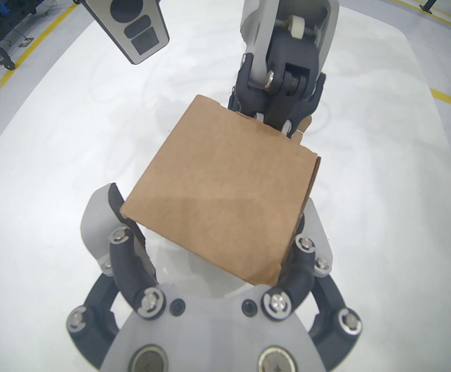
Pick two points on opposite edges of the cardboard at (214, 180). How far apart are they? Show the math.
Actual size ~ 8.6 cm
Edges: (159, 150), (297, 225)
Size in the image = sqrt((297 - 159)**2 + (225 - 150)**2) = 157 px
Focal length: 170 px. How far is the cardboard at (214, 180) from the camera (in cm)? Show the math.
Distance from the camera = focal length * actual size / size in the image = 170 * 8.6 / 157 = 9.3 cm
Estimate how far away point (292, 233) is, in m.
0.09
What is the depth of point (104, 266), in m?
0.08
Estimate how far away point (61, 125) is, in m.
0.19
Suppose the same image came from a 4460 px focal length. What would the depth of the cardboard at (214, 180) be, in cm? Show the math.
Distance from the camera = focal length * actual size / size in the image = 4460 * 8.6 / 157 = 244.3 cm
